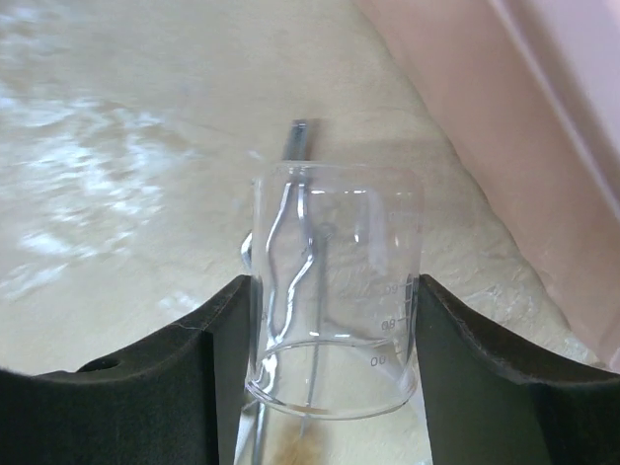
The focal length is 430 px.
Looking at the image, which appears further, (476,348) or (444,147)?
(444,147)

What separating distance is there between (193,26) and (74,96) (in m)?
0.06

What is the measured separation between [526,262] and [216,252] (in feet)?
0.55

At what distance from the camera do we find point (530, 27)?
207 millimetres

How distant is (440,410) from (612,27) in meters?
0.22

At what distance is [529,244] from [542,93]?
3.12 inches

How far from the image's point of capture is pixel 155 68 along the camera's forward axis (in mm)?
204

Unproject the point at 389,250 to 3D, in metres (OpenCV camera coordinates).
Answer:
(0.042, 0.009, 0.226)

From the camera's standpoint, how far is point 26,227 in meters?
0.21

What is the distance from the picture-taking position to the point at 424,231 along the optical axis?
0.736 ft

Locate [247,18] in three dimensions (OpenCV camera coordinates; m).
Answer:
(-0.029, -0.100, 0.203)

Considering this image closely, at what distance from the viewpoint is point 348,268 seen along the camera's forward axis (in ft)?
0.74

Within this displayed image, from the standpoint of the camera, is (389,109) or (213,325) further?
(389,109)

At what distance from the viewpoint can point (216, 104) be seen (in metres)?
0.21

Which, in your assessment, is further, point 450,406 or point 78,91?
point 78,91

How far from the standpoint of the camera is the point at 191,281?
0.719 feet

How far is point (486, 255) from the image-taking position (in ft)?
0.75

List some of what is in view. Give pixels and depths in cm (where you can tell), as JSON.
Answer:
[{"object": "pink tub", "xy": [544, 144], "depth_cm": 21.7}, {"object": "clear graduated glass beaker", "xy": [337, 292]}]
